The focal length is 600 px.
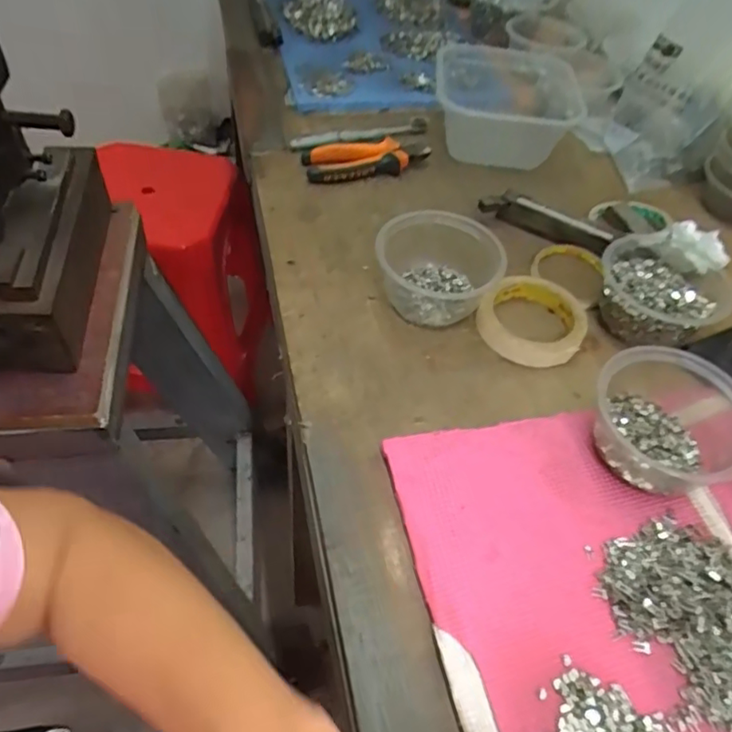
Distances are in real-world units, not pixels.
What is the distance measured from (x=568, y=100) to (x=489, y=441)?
1.657ft

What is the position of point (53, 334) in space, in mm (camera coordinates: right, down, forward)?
(-256, -26, 496)

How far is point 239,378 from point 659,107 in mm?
944

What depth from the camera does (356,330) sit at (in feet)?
1.798

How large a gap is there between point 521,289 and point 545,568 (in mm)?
273

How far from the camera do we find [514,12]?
0.877 meters

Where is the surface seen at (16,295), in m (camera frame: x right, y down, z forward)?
(-0.274, -0.055, 0.473)

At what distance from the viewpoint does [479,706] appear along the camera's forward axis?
35.5 cm

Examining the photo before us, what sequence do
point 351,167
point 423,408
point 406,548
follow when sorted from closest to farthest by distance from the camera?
point 406,548 < point 423,408 < point 351,167

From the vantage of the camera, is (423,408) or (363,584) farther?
(423,408)

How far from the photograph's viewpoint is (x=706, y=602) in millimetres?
394

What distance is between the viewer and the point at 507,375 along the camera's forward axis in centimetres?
52.2

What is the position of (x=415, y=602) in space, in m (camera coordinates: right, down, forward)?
(0.033, 0.156, 0.399)

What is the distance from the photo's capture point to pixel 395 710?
14.24 inches

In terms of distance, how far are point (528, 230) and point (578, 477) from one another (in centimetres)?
30.1

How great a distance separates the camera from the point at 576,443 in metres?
0.473

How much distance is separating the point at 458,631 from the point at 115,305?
1.376ft

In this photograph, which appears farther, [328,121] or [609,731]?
[328,121]

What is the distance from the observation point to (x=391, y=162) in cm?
67.3

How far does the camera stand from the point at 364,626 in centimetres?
38.9

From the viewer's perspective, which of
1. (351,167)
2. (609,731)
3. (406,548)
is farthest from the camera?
(351,167)

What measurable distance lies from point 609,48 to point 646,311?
0.538m

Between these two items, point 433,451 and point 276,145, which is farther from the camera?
point 276,145
